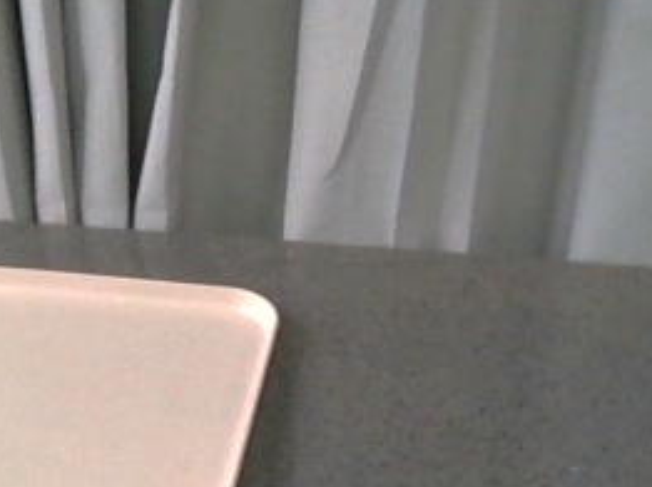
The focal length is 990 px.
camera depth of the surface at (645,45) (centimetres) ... 60.2
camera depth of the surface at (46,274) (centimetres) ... 62.3
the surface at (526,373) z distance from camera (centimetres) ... 57.0
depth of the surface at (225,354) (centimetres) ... 56.8
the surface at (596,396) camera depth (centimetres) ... 55.2
